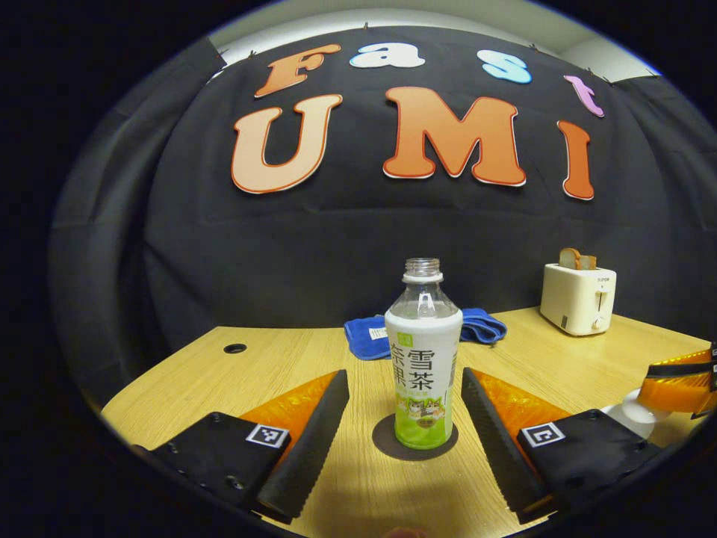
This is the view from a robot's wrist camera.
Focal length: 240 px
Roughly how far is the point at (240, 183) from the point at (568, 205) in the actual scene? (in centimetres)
It's about 84.6 centimetres.

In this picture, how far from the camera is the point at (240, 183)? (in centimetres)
Approximately 49.6 centimetres.

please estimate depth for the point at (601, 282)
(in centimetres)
Around 28.2 centimetres.

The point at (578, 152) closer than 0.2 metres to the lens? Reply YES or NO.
NO

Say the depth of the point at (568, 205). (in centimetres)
43.2 centimetres or so.

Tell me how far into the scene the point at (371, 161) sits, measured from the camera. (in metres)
That's 0.464 metres.

